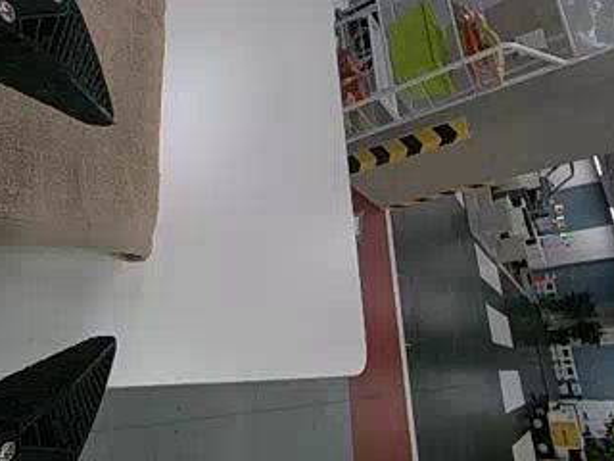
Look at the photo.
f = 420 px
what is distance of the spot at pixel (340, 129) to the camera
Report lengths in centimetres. It's roughly 70.5 centimetres from the lens.
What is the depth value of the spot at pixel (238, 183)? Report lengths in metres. Maybe 0.435 metres.
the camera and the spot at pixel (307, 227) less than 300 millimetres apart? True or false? false
